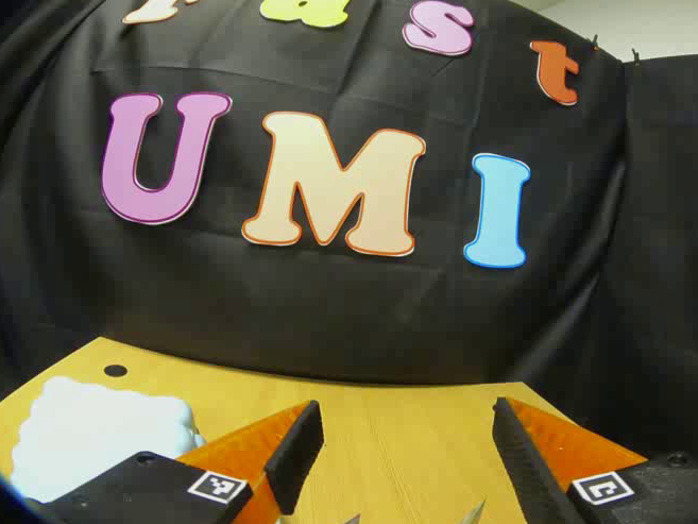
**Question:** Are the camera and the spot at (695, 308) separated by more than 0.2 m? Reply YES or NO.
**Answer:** YES

